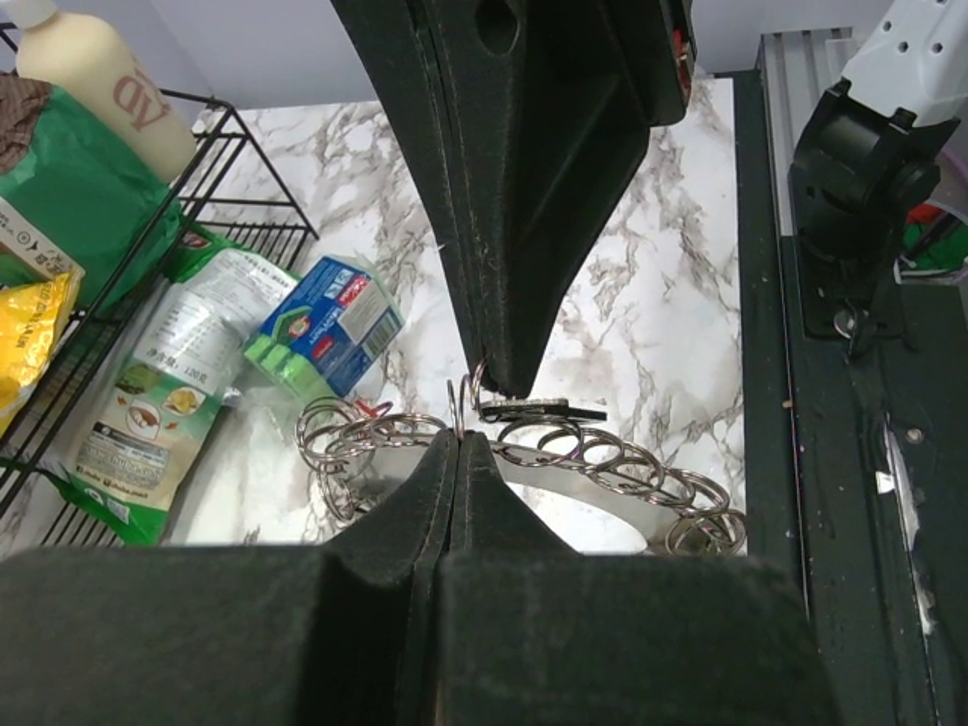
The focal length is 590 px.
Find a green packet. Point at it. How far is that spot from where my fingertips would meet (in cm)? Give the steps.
Where the fingertips would meet: pixel (462, 445), depth: about 14.9 cm
Green packet: pixel (136, 449), depth: about 45.4 cm
Forward = object depth - fingertip depth = 45.4 - 14.9 = 30.5 cm
Right of the fingertips: about -26.5 cm
Down from the fingertips: about 4.3 cm
Straight-line distance = sqrt(forward^2 + right^2 + down^2) = sqrt(30.5^2 + (-26.5)^2 + 4.3^2) = 40.6 cm
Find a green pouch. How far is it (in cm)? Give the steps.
Position in the image: (79, 197)
Edge pixels: (84, 109), (84, 306)
Size in pixels = 306 - 109 = 197 px
True size: about 14.0 cm
Distance from the camera = focal length * true size / size in pixels = 590 * 14.0 / 197 = 41.9 cm
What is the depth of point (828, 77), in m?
0.62
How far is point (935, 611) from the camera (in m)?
0.36
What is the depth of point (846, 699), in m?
0.35
